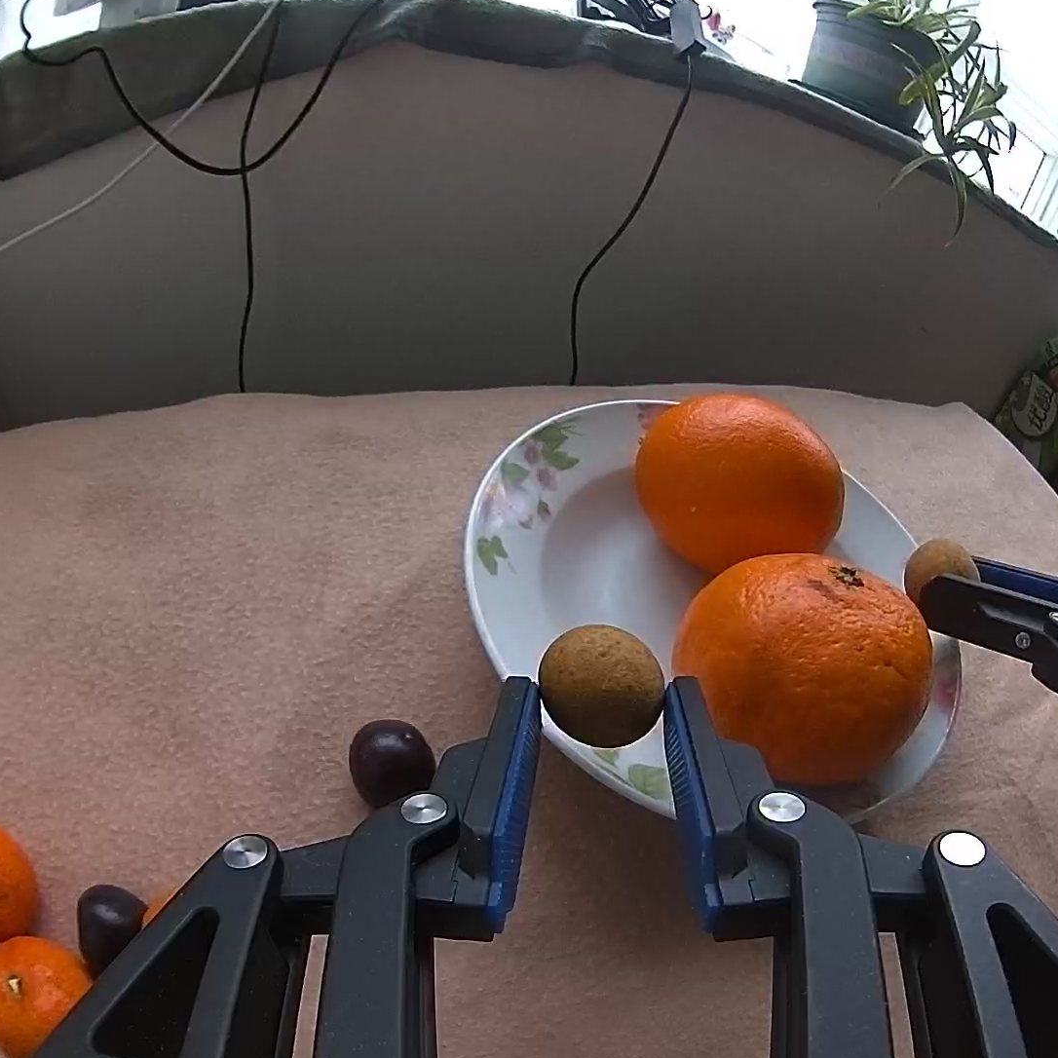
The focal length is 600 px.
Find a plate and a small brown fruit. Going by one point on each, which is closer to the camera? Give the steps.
Plate: at (517, 556), depth ~ 18.5 cm
Small brown fruit: at (602, 685), depth ~ 11.1 cm
Depths: 11.1 < 18.5
Closer: small brown fruit
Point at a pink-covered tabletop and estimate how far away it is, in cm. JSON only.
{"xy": [176, 576], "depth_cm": 16.9}
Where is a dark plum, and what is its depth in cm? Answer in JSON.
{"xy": [391, 761], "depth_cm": 13.6}
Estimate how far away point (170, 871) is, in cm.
11.0
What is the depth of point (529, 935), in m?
0.128
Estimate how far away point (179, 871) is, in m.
0.111
